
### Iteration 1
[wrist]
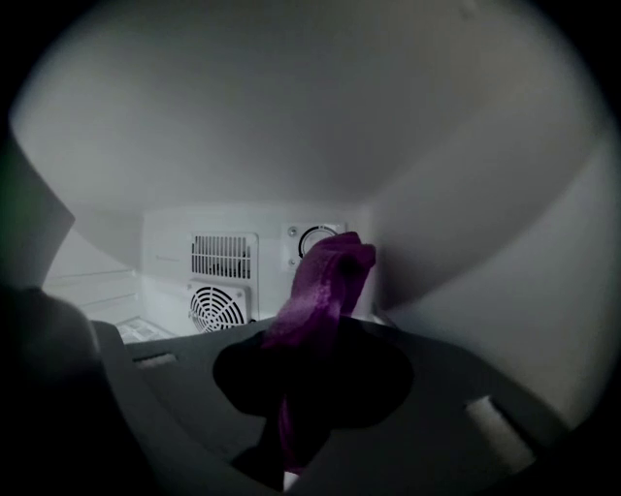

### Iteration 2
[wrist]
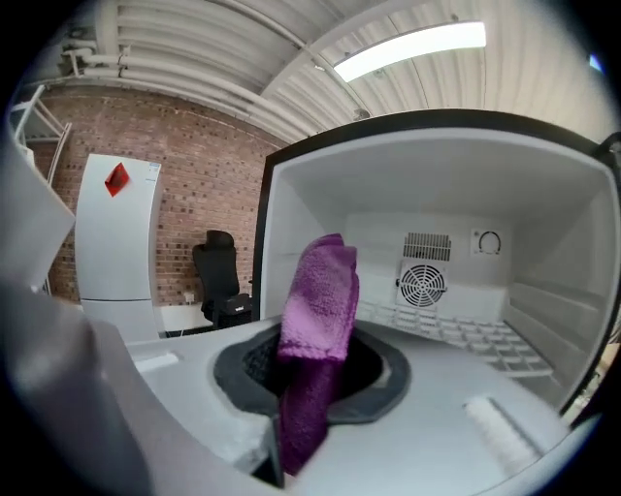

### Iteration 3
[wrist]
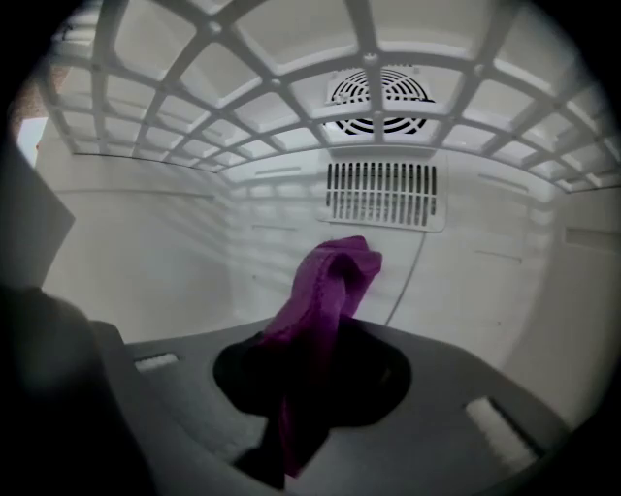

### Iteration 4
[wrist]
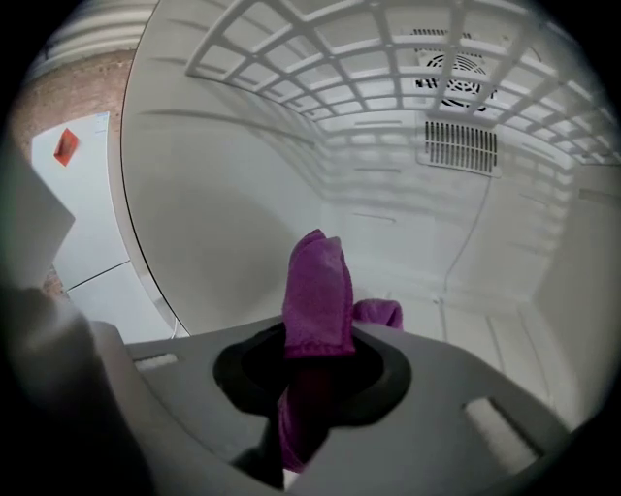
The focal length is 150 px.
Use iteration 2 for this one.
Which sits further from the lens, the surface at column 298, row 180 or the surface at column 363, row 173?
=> surface at column 298, row 180
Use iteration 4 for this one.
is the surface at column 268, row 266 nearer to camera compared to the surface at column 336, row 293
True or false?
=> false
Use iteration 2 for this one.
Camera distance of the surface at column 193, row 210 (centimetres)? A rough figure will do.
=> 113
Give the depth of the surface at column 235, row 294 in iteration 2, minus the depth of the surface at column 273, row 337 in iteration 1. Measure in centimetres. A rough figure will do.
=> 121
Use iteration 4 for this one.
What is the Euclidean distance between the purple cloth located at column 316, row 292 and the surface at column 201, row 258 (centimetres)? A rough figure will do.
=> 8
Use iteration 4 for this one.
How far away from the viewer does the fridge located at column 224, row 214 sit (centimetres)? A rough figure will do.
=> 9
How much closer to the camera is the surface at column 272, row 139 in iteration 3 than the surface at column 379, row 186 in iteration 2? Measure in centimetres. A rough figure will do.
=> 7
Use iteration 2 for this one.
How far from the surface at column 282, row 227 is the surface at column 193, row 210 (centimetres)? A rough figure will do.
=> 148
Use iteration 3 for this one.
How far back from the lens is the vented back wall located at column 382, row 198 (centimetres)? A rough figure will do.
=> 10
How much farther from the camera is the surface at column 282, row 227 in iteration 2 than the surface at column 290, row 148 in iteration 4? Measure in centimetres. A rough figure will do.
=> 5
